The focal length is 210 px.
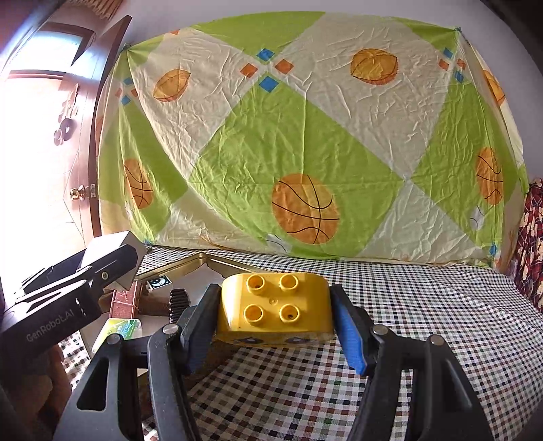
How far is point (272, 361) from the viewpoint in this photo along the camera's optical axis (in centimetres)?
20.2

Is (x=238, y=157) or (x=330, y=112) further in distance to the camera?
(x=238, y=157)

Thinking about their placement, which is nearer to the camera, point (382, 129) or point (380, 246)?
point (382, 129)

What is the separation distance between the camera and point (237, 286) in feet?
0.322

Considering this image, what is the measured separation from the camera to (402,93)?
0.342m

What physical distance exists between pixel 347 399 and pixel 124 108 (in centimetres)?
89.9

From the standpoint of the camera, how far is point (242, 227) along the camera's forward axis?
20.52 inches

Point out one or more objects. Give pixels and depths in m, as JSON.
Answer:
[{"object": "studded yellow brick", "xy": [275, 310], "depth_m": 0.089}]

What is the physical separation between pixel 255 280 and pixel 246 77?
1.688 ft

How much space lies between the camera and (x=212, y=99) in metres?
0.434

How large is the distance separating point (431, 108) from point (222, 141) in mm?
530

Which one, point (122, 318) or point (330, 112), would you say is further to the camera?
point (330, 112)

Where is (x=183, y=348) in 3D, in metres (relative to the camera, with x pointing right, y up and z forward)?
(-0.034, -0.043, 0.065)

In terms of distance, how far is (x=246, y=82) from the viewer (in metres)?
0.411

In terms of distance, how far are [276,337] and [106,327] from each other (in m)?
0.231

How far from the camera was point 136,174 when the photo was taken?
529 mm

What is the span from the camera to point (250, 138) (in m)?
0.441

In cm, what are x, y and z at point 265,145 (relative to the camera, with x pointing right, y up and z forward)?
(-1.8, 19.8, 43.9)
